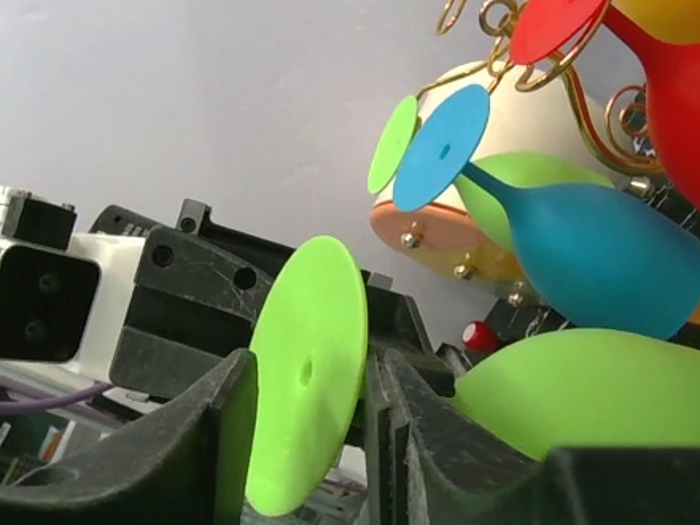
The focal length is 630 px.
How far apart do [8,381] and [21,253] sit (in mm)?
651

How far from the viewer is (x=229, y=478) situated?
0.308 feet

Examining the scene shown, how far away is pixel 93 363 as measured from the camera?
23.3 cm

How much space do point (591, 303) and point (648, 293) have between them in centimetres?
3.0

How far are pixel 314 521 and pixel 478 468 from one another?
1.019 m

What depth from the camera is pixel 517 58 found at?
11.08 inches

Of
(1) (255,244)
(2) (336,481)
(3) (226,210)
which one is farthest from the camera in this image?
(2) (336,481)

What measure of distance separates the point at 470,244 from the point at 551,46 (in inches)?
14.75

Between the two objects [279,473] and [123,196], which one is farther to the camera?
[123,196]

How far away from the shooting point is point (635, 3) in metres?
0.416

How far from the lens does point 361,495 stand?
3.046ft

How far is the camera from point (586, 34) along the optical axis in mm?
250

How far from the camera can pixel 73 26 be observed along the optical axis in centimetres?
70.7

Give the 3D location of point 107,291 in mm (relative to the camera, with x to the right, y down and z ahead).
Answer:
(-92, 11, 236)

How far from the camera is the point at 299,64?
0.758 meters

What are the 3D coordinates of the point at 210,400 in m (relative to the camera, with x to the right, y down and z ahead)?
(-0.023, 0.023, 0.101)

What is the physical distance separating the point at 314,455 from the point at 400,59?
0.693 meters

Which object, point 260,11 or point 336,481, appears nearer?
point 260,11

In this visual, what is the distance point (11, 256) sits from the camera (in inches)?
8.33

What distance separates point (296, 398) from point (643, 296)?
24.2cm

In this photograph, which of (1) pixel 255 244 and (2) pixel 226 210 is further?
(2) pixel 226 210

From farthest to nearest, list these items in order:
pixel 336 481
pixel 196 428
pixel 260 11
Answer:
1. pixel 336 481
2. pixel 260 11
3. pixel 196 428

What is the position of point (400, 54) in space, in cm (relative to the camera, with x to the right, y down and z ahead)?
(6.1, -25.2, 77.1)
